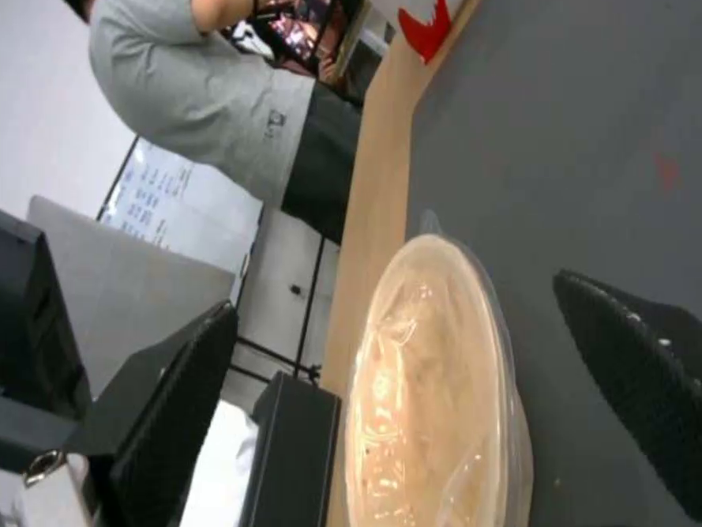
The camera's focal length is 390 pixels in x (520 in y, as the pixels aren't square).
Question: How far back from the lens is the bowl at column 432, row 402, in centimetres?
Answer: ~28.2 centimetres.

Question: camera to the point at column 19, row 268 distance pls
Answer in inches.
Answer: ~18.5 inches.

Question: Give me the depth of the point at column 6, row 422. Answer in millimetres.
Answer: ~533 millimetres.

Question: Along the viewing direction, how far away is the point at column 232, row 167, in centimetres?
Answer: ~121.5 centimetres.

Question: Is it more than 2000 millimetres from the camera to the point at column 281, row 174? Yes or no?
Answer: No.

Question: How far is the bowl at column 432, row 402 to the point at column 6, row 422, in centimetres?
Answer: ~58.8 centimetres.

